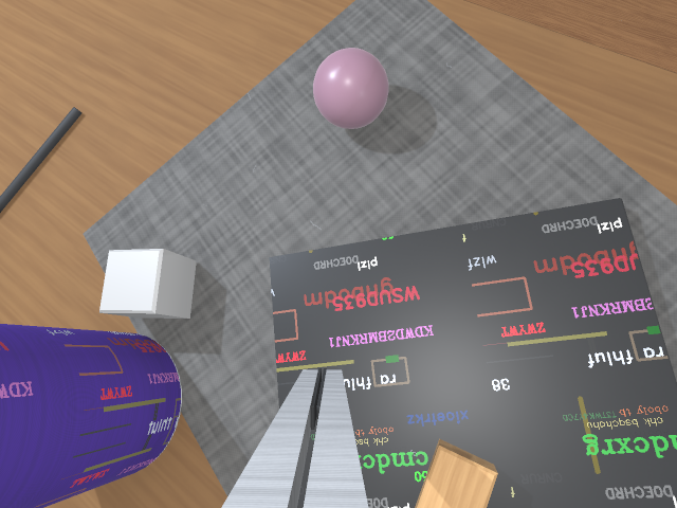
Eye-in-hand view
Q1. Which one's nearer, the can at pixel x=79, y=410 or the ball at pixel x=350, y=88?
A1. The can.

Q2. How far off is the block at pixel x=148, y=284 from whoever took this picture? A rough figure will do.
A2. About 21 cm.

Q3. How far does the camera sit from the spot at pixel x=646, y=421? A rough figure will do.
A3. About 17 cm.

